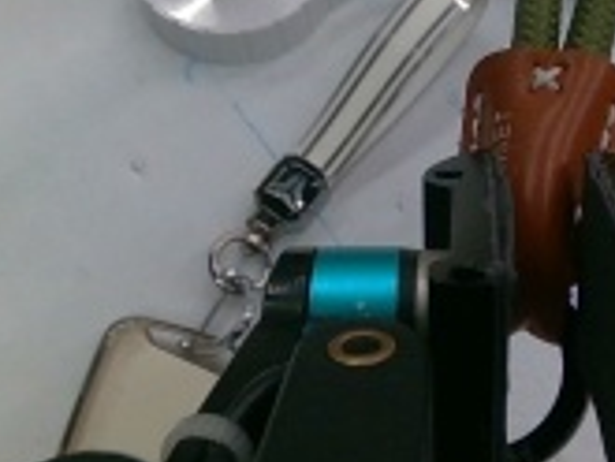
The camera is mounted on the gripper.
Depth to the metal clasp at (240, 255), please. No need to be exact.
22 centimetres.

Depth of the striped strap at (393, 80) from the viewer? No need to be exact.
22 centimetres.

How far away from the viewer does the spot at pixel (512, 217) sit? No need to be exact.
9 centimetres.

Give the depth of the spot at pixel (471, 247) relative to the camera. No need to be exact.
8 centimetres.

Give me the depth of the spot at pixel (467, 214). No need to be exact.
8 centimetres.

